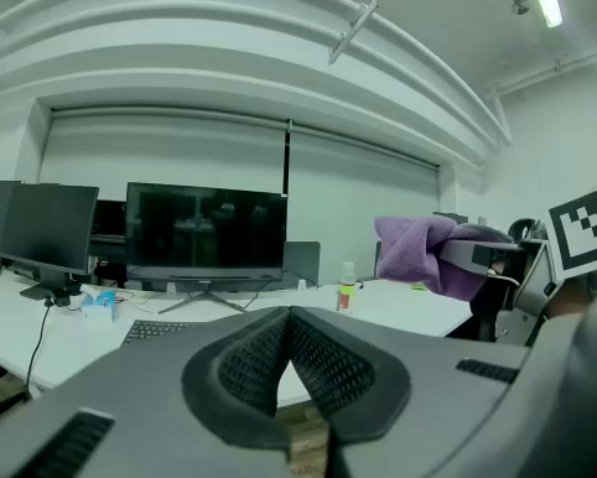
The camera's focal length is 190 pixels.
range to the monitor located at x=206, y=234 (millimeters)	686
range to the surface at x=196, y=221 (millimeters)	664
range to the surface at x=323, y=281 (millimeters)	1416
